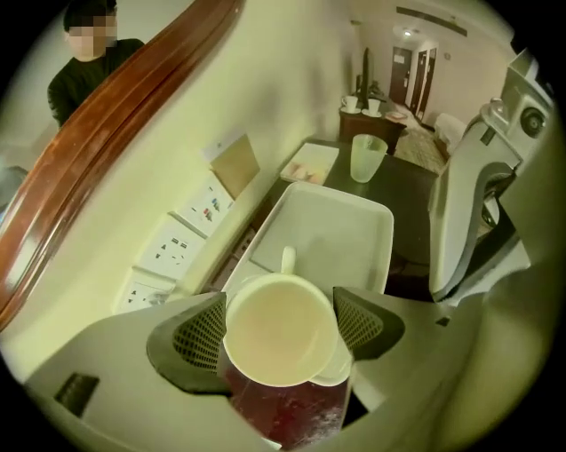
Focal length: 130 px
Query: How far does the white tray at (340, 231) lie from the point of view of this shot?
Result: 24.0 cm from the camera.
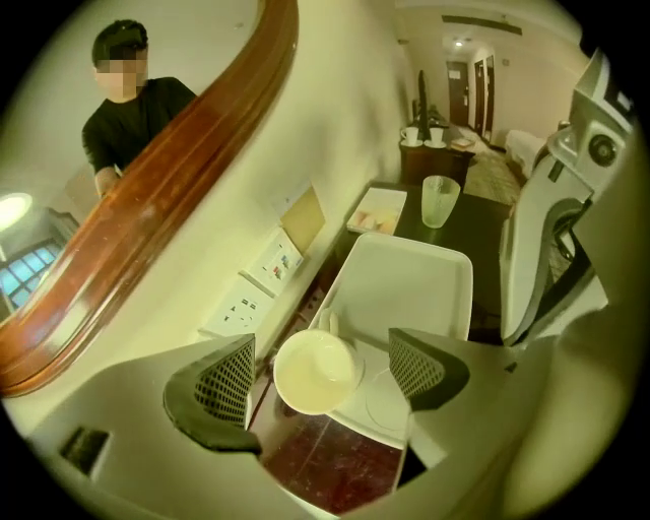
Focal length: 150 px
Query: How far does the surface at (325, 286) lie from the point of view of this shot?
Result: 32.2 cm from the camera.
